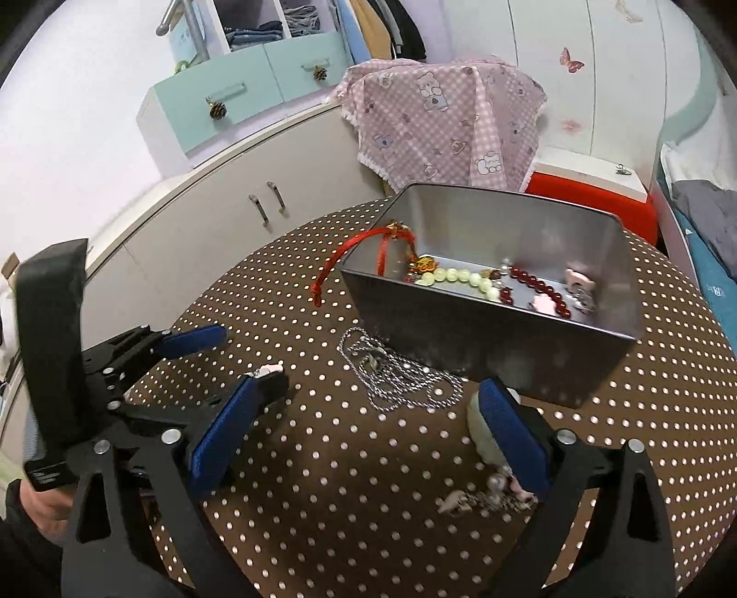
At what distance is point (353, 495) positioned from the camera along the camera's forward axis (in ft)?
0.395

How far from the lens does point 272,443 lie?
0.491 ft

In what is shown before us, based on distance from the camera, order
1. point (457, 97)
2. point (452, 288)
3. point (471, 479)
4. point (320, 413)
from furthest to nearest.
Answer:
point (457, 97) → point (452, 288) → point (320, 413) → point (471, 479)

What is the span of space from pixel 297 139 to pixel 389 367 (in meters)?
0.792

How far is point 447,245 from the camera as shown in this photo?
0.678ft

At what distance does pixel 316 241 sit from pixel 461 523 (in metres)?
0.267

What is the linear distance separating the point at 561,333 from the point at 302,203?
844 mm

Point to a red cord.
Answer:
(333, 258)

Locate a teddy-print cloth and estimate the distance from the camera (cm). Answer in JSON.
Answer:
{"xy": [441, 120], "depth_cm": 70.9}

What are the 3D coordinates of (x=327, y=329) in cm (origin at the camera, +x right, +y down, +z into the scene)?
(-2.8, 2.1, 20.2)

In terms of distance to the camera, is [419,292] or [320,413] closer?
[419,292]

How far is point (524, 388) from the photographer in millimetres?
129

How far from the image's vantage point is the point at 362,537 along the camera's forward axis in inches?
4.08

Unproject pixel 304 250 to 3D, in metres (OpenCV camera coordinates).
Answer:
(-0.063, -0.050, 0.279)

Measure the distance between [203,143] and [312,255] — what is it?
645mm

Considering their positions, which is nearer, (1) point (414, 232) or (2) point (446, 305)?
(2) point (446, 305)

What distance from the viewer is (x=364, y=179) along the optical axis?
1005 millimetres

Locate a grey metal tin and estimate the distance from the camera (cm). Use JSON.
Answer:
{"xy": [498, 349], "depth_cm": 11.8}

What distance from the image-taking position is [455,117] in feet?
2.218

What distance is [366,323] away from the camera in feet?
0.533
